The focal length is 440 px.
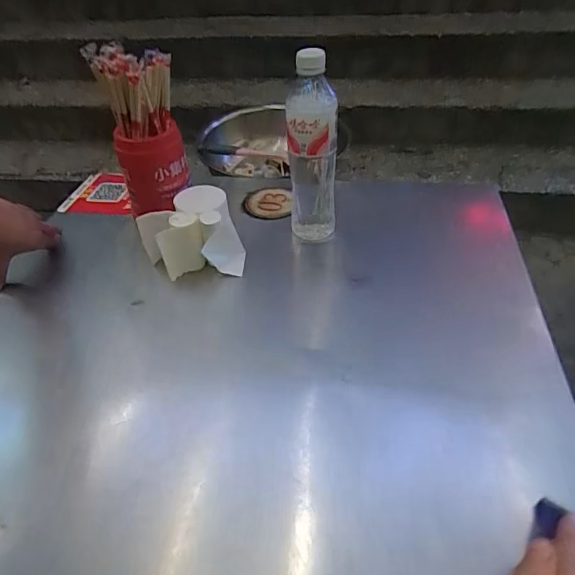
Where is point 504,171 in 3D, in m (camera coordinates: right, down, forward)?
(0.654, -0.350, 1.322)

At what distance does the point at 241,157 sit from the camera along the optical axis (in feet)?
3.662

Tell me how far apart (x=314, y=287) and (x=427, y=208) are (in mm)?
253

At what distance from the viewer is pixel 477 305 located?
512 mm

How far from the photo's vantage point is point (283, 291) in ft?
1.752

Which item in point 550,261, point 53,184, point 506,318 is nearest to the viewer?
point 506,318

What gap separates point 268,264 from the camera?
1.877 feet

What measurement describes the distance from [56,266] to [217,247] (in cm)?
21.9

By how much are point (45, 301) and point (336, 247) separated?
1.218ft

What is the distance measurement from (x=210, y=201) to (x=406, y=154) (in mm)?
1121

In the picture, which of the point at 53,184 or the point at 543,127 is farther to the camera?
the point at 53,184

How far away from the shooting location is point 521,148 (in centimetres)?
134.1

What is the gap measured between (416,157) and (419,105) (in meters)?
0.177

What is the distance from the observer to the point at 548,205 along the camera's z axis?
4.177ft

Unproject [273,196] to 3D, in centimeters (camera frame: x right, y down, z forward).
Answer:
(-2.2, -13.8, 66.7)

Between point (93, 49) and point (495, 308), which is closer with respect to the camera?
point (93, 49)

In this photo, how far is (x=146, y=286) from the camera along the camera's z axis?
54.3 centimetres

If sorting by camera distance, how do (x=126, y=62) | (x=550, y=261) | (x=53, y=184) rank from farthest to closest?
(x=53, y=184) > (x=550, y=261) > (x=126, y=62)

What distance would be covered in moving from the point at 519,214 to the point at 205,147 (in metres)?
0.919

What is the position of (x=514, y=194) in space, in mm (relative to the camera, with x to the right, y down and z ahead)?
(652, -266, 1260)

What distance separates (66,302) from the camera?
0.541 meters

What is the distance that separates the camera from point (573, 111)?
135.1 cm

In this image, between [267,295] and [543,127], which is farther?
[543,127]
